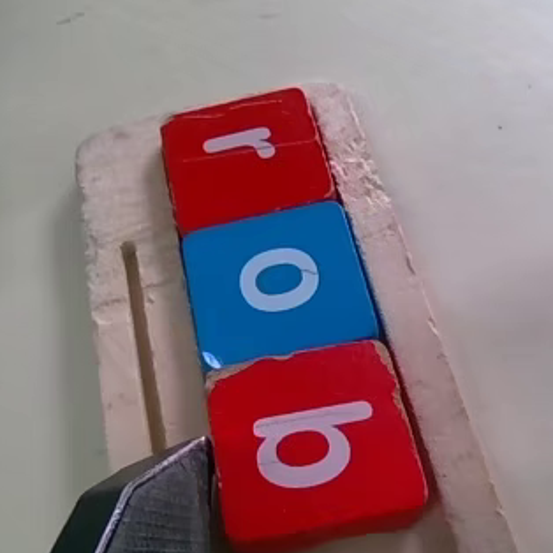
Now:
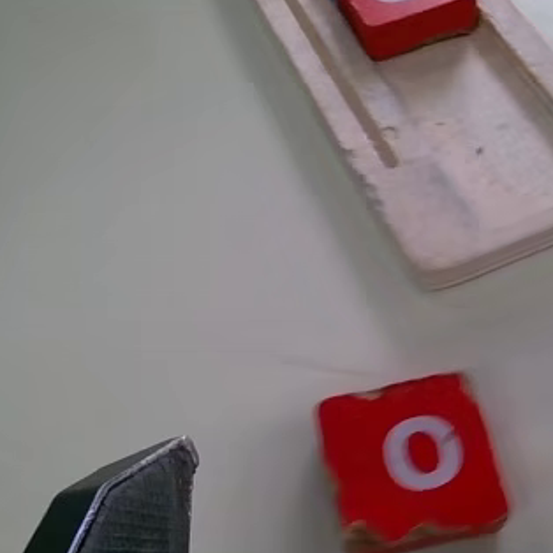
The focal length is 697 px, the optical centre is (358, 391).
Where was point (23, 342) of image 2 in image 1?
out of view
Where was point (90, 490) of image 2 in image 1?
on the gripper
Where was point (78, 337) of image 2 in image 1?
out of view
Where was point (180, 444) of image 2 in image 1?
on the gripper
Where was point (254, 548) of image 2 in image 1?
out of view
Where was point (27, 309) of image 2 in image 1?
out of view
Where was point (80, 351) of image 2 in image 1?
out of view
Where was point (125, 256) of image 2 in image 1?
out of view
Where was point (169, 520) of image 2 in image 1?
on the gripper
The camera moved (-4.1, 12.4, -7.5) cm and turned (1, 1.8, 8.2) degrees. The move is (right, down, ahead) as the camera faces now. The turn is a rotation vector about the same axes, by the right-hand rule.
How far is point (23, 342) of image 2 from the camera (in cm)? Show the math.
Same point in image 1: out of view, so can't triangulate
Depth by eye ≈ 16.8 cm
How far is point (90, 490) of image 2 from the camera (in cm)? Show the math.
Same point in image 1: it moves with the camera, so can't triangulate
Depth by eye ≈ 7.9 cm
